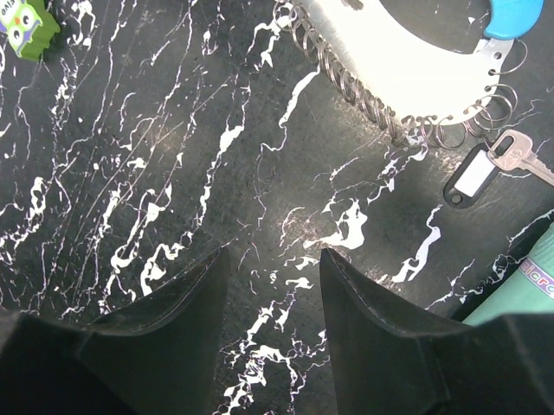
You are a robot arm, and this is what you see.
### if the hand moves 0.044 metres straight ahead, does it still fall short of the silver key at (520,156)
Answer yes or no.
yes

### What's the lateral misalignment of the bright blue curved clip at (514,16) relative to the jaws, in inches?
6 inches to the right

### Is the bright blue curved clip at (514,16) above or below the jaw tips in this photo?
above

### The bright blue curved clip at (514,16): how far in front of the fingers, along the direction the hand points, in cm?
roughly 13 centimetres

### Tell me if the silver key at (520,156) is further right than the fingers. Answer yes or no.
yes

